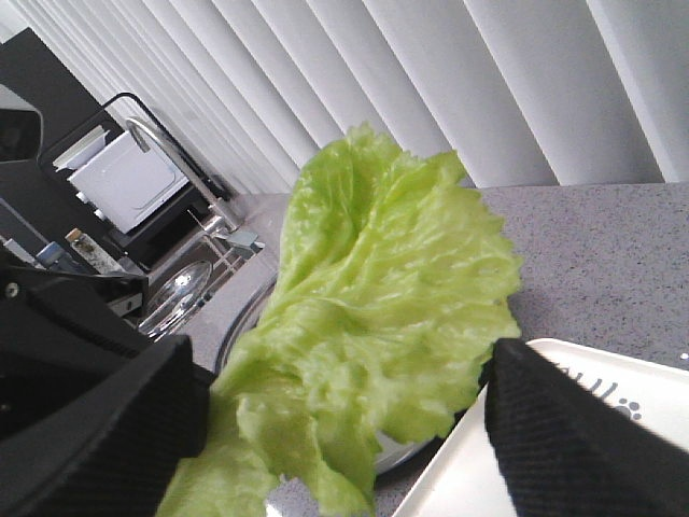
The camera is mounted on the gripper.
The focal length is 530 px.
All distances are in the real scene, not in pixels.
Prompt: Measure the straight-line distance from pixel [53, 217] to pixel [98, 406]. Tell me briefly.
Response: Somewhere around 199.5 cm.

Prompt: What is the depth separation between pixel [424, 185] and pixel [310, 99], the farther of the two? Tell me briefly.
Response: Approximately 77.8 cm.

Prompt: Distance of pixel [10, 371] from the lens? Tell me briefly.
Response: 15.5 cm or so.

Prompt: How far does the camera sit from pixel [53, 217]? Tell me briefly.
Response: Maybe 183.0 cm.

Prompt: Measure how far pixel [424, 185] and pixel [531, 355] are from each other. Answer in a sentence.
Response: My estimate is 6.1 cm.

